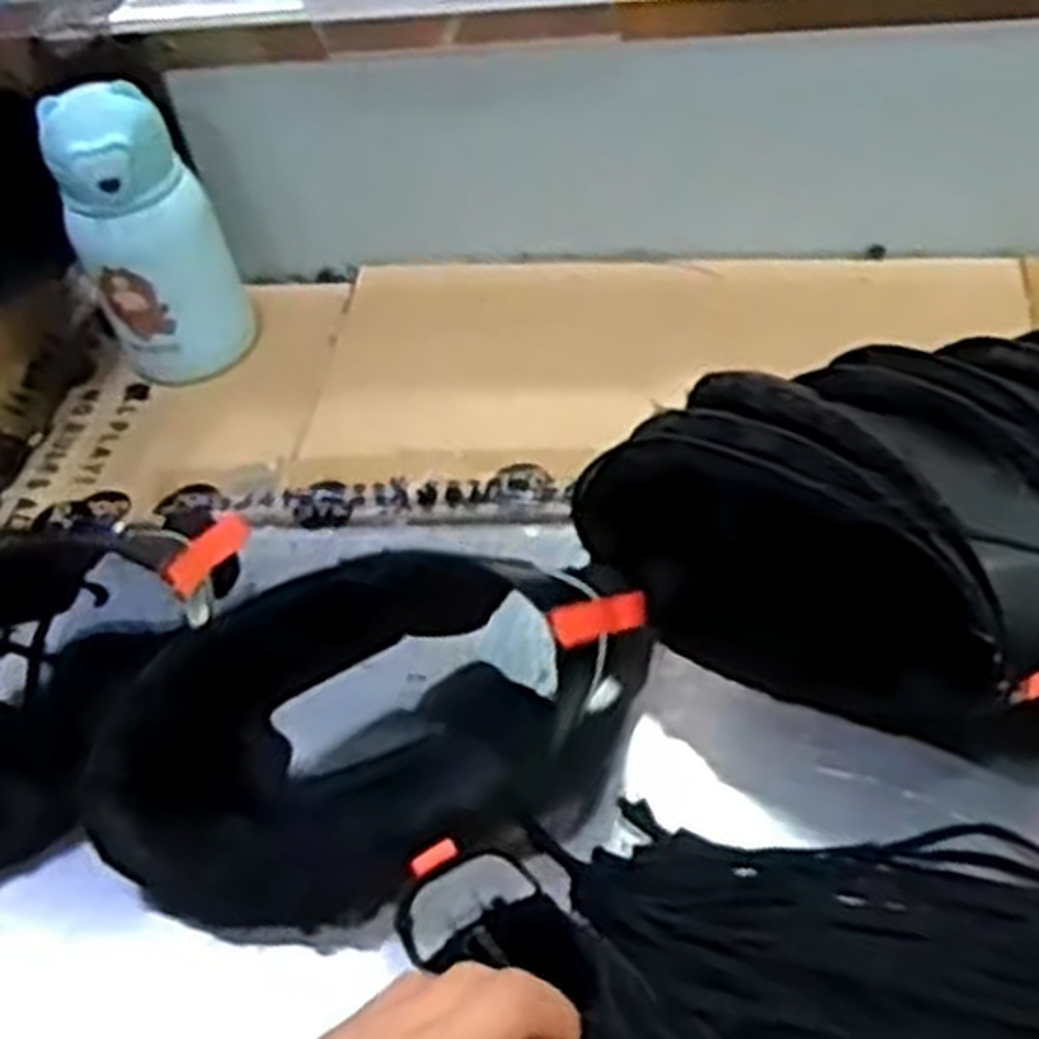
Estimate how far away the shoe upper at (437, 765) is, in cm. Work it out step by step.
Endpoints: (136, 887), (653, 632)
Real size ≈ 24.6 cm
Size in pixels = sqrt((653 - 136)^2 + (887 - 632)^2) = 576 px
Focal length ≈ 1340 px
Distance from the camera = focal length * real size / size in pixels = 1340 * 24.6 / 576 = 57.2 cm
